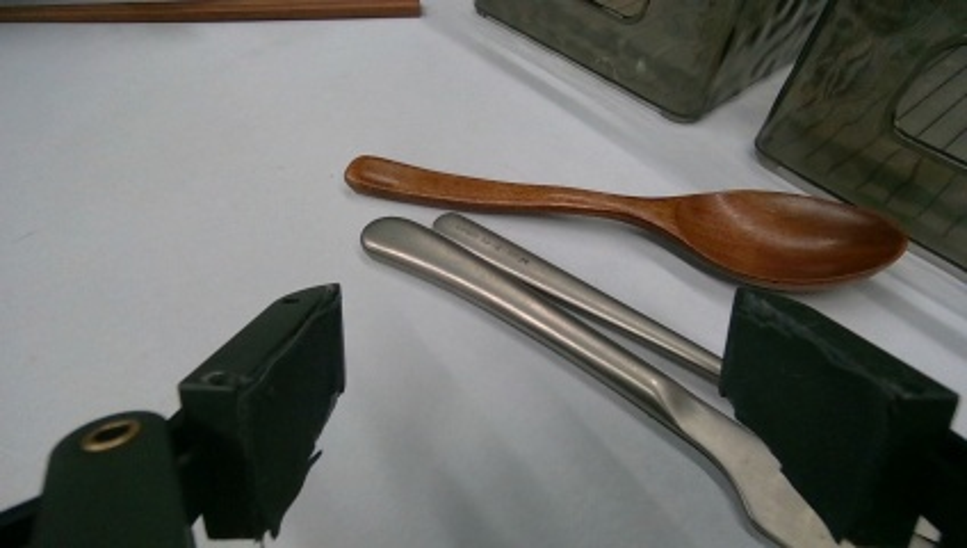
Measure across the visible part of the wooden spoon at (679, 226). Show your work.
True span ≈ 17.9 cm
Endpoints: (347, 179), (895, 257)
Span in pixels = √((895 − 347)² + (257 − 179)²) = 554 px
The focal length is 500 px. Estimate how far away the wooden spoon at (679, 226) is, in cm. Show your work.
Depth = focal length × true span ÷ span in pixels = 500 × 17.9 ÷ 554 = 16.2 cm
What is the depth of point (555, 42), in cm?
24.1
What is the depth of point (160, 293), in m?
0.158
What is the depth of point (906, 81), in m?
0.146
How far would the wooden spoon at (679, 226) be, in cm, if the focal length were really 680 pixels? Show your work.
Depth = focal length × true span ÷ span in pixels = 680 × 17.9 ÷ 554 = 22.0 cm
